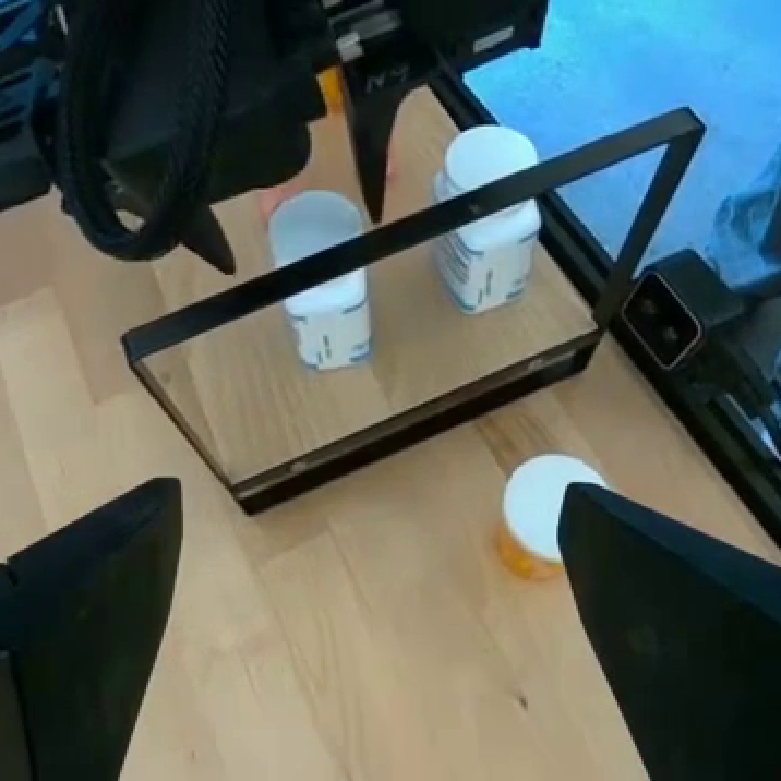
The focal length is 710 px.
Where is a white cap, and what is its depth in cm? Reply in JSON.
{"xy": [533, 500], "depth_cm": 29.8}
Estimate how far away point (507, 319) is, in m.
0.358
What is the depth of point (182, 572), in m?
0.371
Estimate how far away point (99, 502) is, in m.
0.394
